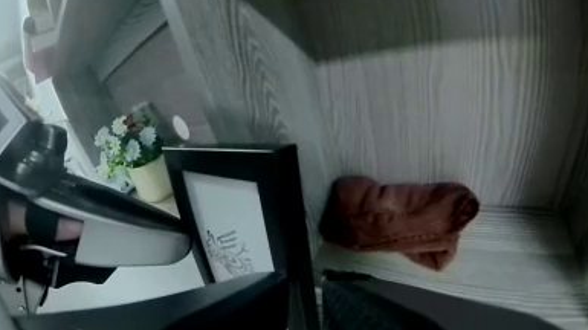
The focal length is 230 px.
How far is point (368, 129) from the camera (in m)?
0.226
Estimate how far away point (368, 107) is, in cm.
21.5
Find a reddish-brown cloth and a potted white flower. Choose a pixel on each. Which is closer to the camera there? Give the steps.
Reddish-brown cloth: at (417, 220), depth: about 19.0 cm
Potted white flower: at (129, 144), depth: about 34.1 cm
Comparison: 19.0 < 34.1
Closer to the camera: reddish-brown cloth
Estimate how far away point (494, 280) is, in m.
0.140
